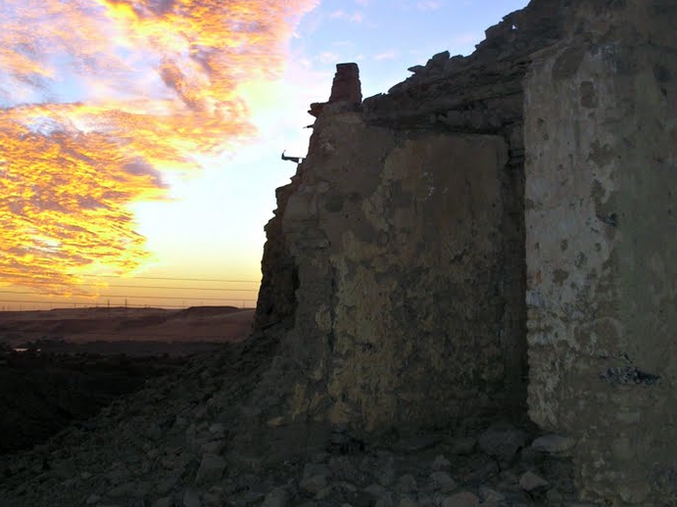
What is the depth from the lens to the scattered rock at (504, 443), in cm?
452.7
